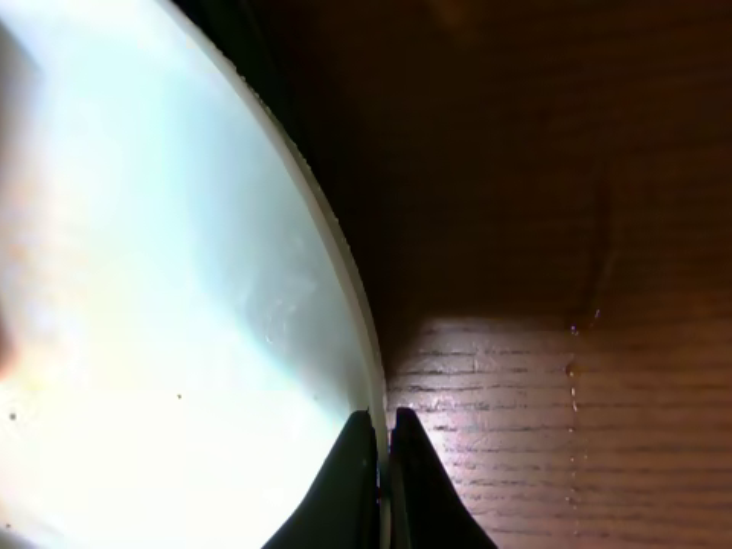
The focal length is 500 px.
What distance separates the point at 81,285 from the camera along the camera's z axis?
4.50 inches

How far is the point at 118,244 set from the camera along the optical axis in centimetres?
10.8

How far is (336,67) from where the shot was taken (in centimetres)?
10.5

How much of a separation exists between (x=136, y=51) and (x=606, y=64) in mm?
91

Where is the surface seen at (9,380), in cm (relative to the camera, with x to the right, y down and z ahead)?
(-9.1, 2.7, 12.8)

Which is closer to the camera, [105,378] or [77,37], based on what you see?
[77,37]

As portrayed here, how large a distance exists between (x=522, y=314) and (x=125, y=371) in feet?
0.31

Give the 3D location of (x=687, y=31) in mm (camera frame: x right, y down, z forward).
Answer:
(60, -46, 91)

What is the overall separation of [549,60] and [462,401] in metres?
0.08

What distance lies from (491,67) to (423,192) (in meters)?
0.03

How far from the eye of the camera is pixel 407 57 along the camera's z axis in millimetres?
102

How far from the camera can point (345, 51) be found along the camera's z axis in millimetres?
104

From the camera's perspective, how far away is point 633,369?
0.361ft

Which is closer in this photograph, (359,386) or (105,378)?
(359,386)

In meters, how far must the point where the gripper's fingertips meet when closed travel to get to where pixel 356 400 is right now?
0.01

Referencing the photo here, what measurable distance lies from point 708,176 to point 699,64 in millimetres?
21

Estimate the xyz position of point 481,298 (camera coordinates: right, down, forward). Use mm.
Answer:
(26, 5, 113)

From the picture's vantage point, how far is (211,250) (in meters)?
0.10

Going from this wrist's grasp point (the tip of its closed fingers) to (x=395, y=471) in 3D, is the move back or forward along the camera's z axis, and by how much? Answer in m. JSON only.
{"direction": "back", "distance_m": 0.024}

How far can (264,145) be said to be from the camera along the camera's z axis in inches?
3.66

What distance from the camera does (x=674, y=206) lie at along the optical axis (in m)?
0.10

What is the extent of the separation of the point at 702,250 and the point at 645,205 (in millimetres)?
15

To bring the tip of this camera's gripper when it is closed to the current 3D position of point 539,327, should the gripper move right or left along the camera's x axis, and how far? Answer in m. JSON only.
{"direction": "right", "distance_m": 0.038}

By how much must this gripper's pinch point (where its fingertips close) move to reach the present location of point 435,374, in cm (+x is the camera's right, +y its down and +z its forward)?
(1.5, -1.0, 2.5)

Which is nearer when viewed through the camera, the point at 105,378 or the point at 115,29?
the point at 115,29
